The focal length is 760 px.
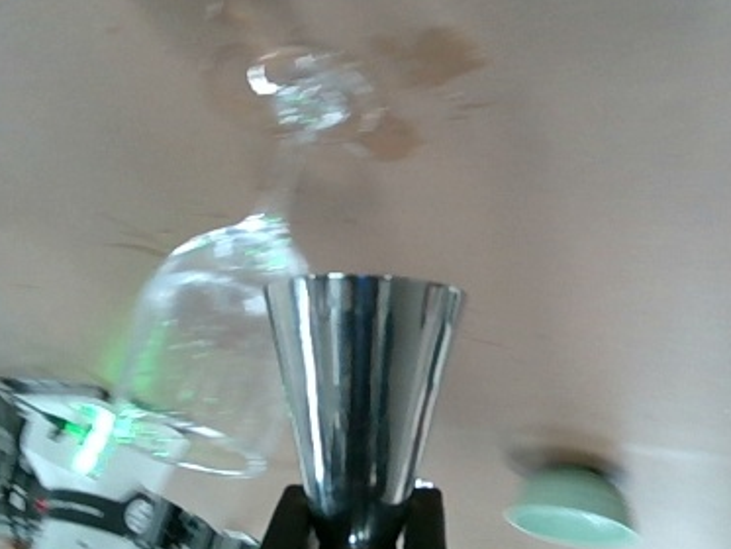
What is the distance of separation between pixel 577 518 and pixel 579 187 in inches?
19.87

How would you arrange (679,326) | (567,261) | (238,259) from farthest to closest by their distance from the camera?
1. (679,326)
2. (567,261)
3. (238,259)

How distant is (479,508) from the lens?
40.46 inches

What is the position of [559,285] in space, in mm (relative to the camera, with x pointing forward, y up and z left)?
(508, -7, -131)

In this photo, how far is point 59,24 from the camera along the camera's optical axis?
0.403 m

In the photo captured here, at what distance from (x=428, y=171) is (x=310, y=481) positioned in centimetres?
31.1

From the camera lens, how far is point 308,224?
513mm

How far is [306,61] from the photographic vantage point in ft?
1.262

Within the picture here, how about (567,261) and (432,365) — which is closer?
(432,365)

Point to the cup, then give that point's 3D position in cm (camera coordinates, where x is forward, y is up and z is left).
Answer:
(359, 383), at (13.9, -2.0, 0.1)

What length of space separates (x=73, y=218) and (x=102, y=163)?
0.299 feet

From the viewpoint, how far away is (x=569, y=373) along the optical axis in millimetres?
619

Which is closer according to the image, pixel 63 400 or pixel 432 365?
pixel 432 365

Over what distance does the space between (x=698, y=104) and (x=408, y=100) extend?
14.1 cm

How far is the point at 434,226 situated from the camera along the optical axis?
1.582 ft

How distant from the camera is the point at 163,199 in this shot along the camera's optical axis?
528 millimetres

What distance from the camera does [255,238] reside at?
1.131 ft

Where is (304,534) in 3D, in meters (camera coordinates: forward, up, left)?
(0.143, -0.049, 0.011)
